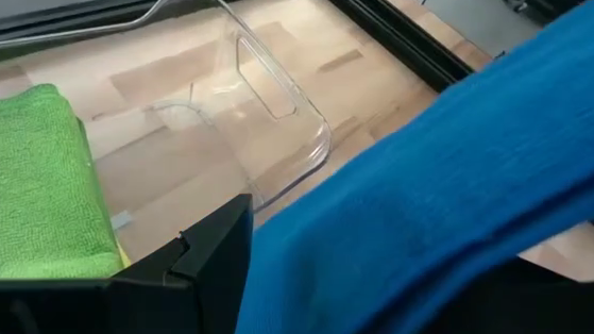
> Depth relative to the camera, the blue towel near (x=497, y=171) vs the lime green towel near (x=28, y=227): closer or farther?
closer
> To back the gripper away from the blue towel near (x=497, y=171) along the image's horizontal axis, should it move left or right?
left
> Answer down or up: on screen, which way is the lime green towel near (x=28, y=227) from the blue towel near (x=497, y=171)?
down
> Across the image, toward the lime green towel near (x=28, y=227), which way does the blue towel near (x=497, y=171) need to go? Left or right?
left
